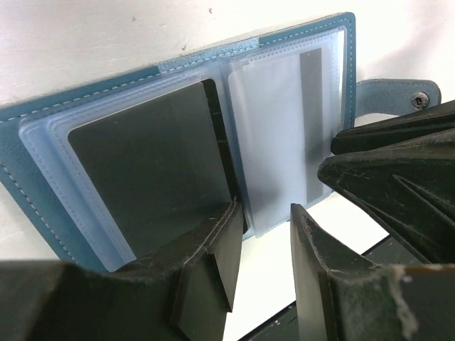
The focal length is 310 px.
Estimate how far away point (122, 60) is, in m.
0.104
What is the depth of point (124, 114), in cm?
10.7
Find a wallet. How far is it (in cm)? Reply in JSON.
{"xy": [119, 156], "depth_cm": 11.2}
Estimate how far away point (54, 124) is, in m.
0.097
